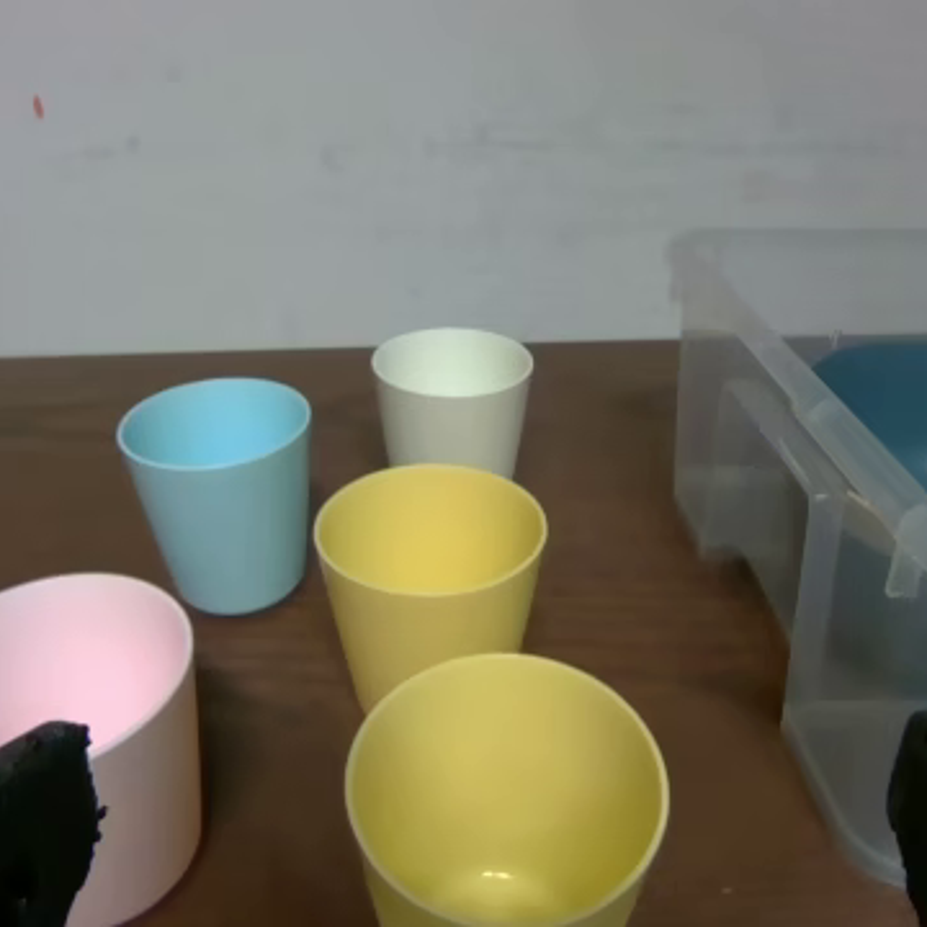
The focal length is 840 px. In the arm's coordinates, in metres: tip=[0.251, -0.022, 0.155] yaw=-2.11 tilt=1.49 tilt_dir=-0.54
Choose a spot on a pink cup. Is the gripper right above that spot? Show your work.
Pink cup: at (68, 647)
Where the gripper would land: below the picture
Offset right in the picture ≈ -0.124 m
Offset up in the picture ≈ 0.131 m
Picture right, in the arm's axes = (cos(yaw), sin(yaw)) = (cos(-2.11), sin(-2.11)) = (-0.513, -0.858)
Picture up, in the arm's axes = (-sin(yaw), cos(yaw)) = (0.858, -0.513)
Move = offset right * picture right + offset up * picture up = -0.124 * (-0.513, -0.858) + 0.131 * (0.858, -0.513) = (0.176, 0.039) m
Target = tip + move = (0.251, -0.022) + (0.176, 0.039) = (0.427, 0.017) m
Length of the move = sqrt(0.176^2 + 0.039^2) = 0.180 m
Lined up (within 0.02 m)? 0.180 >= 0.02, so no
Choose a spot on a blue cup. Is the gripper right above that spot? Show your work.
Blue cup: at (217, 436)
Where the gripper would land: below the picture
Offset right in the picture ≈ -0.112 m
Offset up in the picture ≈ 0.265 m
Picture right, in the arm's axes = (cos(yaw), sin(yaw)) = (cos(-2.11), sin(-2.11)) = (-0.513, -0.858)
Picture up, in the arm's axes = (-sin(yaw), cos(yaw)) = (0.858, -0.513)
Move = offset right * picture right + offset up * picture up = -0.112 * (-0.513, -0.858) + 0.265 * (0.858, -0.513) = (0.285, -0.040) m
Target = tip + move = (0.251, -0.022) + (0.285, -0.040) = (0.536, -0.062) m
Length of the move = sqrt(0.285^2 + (-0.040)^2) = 0.288 m
Lined up (within 0.02 m)? 0.288 >= 0.02, so no
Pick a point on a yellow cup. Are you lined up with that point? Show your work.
Yellow cup: at (428, 531)
Where the gripper would land: below the picture
Offset right in the picture ≈ -0.014 m
Offset up in the picture ≈ 0.199 m
Picture right, in the arm's axes = (cos(yaw), sin(yaw)) = (cos(-2.11), sin(-2.11)) = (-0.513, -0.858)
Picture up, in the arm's axes = (-sin(yaw), cos(yaw)) = (0.858, -0.513)
Move = offset right * picture right + offset up * picture up = -0.014 * (-0.513, -0.858) + 0.199 * (0.858, -0.513) = (0.178, -0.090) m
Target = tip + move = (0.251, -0.022) + (0.178, -0.090) = (0.429, -0.112) m
Length of the move = sqrt(0.178^2 + (-0.090)^2) = 0.199 m
Lined up (within 0.02 m)? 0.199 >= 0.02, so no
